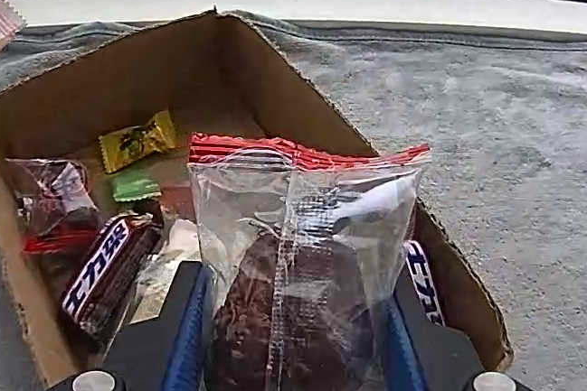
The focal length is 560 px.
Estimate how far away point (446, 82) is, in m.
0.380
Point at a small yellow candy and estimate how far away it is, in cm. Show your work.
Location: (138, 139)
Opposite edges: (99, 156), (175, 128)
Apparent size = sqrt((175 - 99)^2 + (156 - 128)^2) = 81 px
True size: about 4.9 cm
Depth = focal length * true size / apparent size = 560 * 4.9 / 81 = 33.9 cm
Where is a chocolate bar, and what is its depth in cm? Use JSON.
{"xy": [107, 268], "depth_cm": 23.7}
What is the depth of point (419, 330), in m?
0.091
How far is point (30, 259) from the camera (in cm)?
24.8
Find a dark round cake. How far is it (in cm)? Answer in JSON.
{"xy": [292, 291], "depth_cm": 9.7}
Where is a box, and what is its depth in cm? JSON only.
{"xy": [12, 218], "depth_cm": 25.6}
